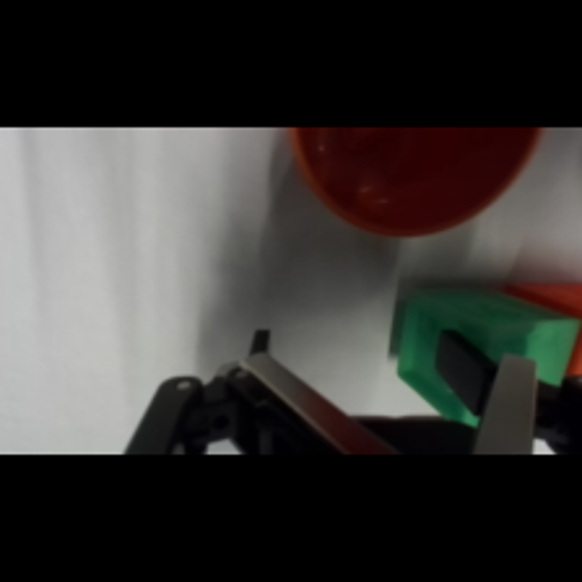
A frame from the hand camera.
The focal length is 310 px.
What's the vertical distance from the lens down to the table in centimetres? 18.3 cm
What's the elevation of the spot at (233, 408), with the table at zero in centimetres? 9.3 cm
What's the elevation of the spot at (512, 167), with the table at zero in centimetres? 7.7 cm
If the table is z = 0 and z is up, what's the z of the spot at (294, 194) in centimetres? 0.0 cm
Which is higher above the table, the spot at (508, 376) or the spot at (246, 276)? The spot at (508, 376)
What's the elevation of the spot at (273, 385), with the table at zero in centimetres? 10.0 cm
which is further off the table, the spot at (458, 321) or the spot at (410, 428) The spot at (410, 428)
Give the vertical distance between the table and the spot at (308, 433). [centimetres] 11.6 cm
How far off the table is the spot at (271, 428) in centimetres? 10.6 cm
